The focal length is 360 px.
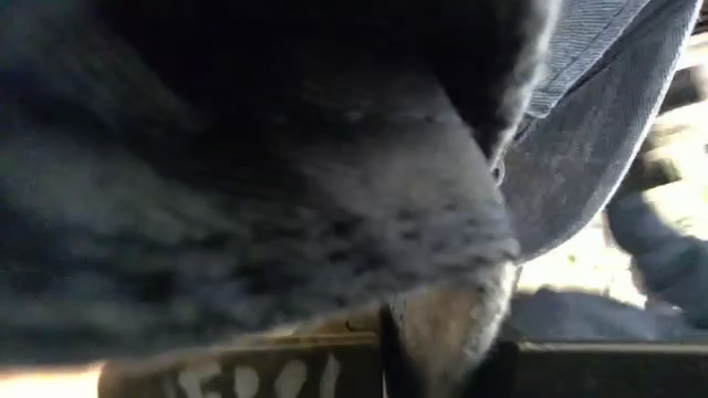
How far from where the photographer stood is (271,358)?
3.6cm

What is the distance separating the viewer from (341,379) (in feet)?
0.121

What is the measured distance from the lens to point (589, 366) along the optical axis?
36 mm

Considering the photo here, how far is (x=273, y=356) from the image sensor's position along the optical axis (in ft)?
0.119

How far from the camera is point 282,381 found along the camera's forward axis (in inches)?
1.44
